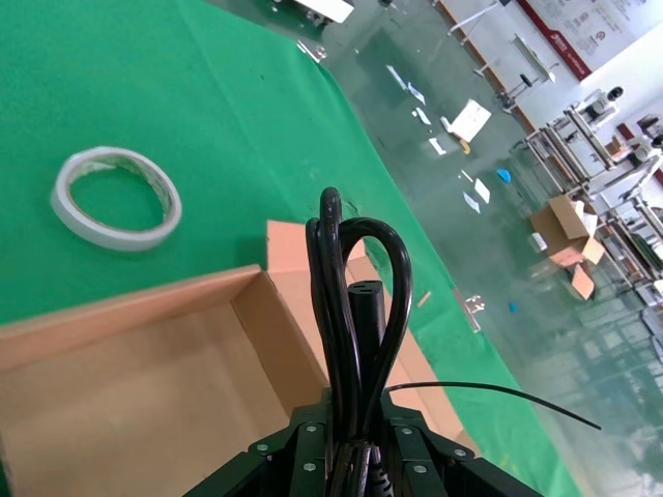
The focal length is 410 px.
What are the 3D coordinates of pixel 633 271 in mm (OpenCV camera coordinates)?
(3991, 276, 5345)

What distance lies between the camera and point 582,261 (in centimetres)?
403.8

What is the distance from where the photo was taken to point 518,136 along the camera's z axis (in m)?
5.746

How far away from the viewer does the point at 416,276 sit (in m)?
0.580

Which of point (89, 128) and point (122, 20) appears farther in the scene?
point (122, 20)

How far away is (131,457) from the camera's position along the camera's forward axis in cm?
23.8

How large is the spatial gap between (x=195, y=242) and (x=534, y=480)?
510 mm

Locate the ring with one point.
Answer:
(113,196)

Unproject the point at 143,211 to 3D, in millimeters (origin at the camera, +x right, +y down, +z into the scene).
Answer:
(-157, -33, 334)

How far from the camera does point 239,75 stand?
545mm

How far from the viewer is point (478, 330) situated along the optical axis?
622 millimetres

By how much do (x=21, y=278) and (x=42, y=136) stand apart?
4.87 inches

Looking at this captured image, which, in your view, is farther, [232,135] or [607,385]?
[607,385]

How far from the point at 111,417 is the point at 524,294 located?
10.700 ft

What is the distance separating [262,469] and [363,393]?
42mm

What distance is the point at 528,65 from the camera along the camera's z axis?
5.741 meters

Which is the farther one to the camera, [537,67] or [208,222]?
[537,67]

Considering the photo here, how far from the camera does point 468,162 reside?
12.360ft
